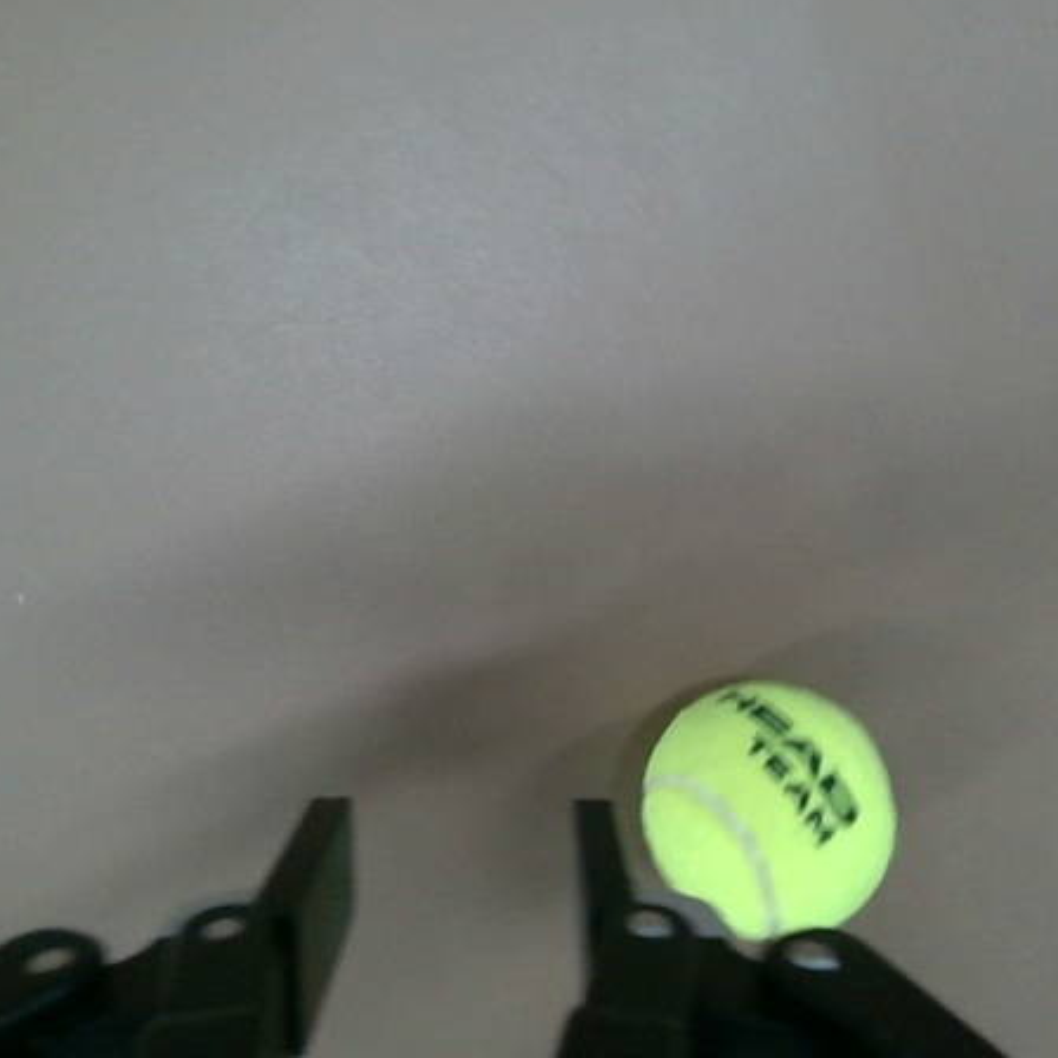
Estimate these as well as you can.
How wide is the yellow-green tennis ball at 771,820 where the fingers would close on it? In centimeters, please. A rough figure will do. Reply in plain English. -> A grasp on the yellow-green tennis ball at 771,820 requires a jaw opening of about 6 cm.
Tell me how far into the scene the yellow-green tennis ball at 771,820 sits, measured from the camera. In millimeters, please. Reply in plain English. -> Relative to the camera, the yellow-green tennis ball at 771,820 sits at a depth of 220 mm.
